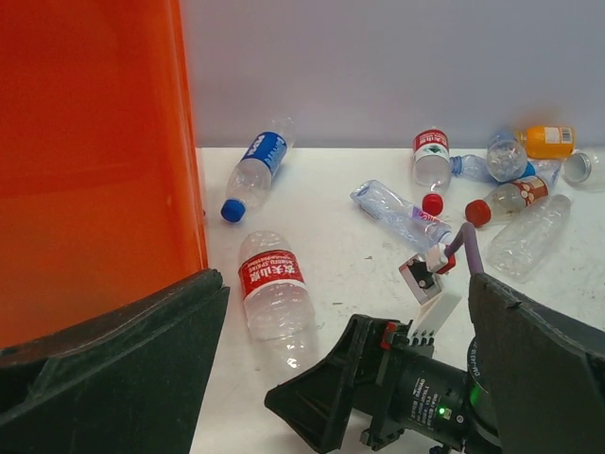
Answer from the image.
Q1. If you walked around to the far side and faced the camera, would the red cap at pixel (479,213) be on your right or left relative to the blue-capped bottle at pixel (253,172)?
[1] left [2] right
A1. [1] left

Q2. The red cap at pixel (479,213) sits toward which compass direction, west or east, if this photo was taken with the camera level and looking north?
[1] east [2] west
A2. [1] east

